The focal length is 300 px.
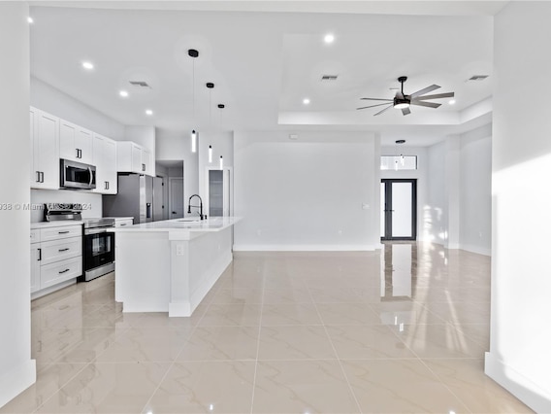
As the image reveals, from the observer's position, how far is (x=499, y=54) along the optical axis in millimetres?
1954

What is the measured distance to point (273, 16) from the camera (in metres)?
2.86

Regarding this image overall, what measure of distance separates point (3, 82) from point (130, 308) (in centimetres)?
229

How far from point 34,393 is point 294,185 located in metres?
5.98

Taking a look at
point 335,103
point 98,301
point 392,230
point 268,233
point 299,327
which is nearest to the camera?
point 299,327

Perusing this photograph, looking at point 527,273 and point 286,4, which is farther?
point 286,4

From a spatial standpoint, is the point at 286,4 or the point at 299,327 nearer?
the point at 286,4

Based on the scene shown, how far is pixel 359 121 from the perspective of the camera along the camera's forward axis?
6557 millimetres

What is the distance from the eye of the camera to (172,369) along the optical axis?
2050mm

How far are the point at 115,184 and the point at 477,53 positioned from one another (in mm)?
6277

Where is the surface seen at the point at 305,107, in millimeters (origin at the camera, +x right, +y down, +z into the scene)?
(627, -2105, 6253)

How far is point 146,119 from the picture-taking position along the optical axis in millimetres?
6202

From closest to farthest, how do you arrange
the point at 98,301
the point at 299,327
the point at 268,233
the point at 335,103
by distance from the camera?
the point at 299,327 < the point at 98,301 < the point at 335,103 < the point at 268,233

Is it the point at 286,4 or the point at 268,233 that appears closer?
the point at 286,4

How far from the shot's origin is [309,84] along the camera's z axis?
4.98 meters

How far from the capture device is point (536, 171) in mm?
1651

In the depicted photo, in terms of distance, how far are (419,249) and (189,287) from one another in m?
6.41

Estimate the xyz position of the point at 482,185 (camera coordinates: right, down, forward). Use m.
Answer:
(4.83, -0.51, 6.87)

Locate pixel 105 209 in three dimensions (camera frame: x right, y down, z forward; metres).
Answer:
(-3.34, 0.05, 5.82)

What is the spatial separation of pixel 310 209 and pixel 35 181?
524 centimetres

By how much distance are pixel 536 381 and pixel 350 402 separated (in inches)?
40.6

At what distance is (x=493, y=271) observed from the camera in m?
1.99

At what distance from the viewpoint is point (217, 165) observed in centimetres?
729
